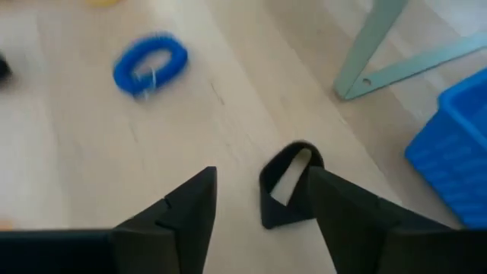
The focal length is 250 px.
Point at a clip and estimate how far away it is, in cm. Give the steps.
Pixel: (288, 186)
Opposite edges: (291, 144), (291, 222)
Size in the image = 222 − 144 = 78 px
Real size ≈ 4.9 cm
Depth = focal length × real size / size in the image = 250 × 4.9 / 78 = 15.7 cm
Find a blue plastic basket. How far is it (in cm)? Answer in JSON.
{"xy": [456, 148], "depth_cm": 11.7}
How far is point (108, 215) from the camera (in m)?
0.142
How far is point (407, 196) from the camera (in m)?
0.152
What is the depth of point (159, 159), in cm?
15.7
